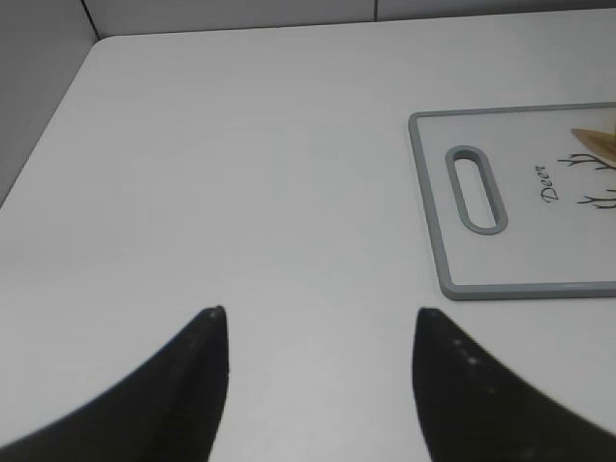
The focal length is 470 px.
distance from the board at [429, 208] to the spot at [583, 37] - 35.7 centimetres
